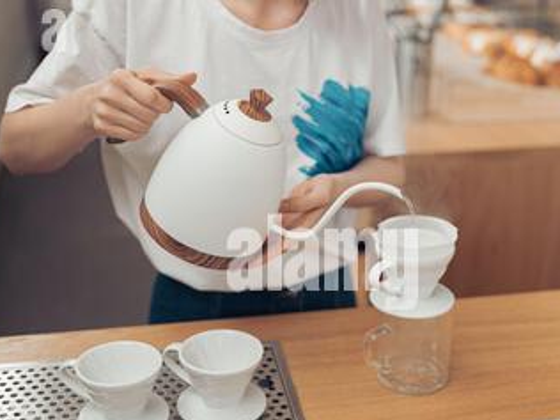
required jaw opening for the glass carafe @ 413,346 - 0.1 metres
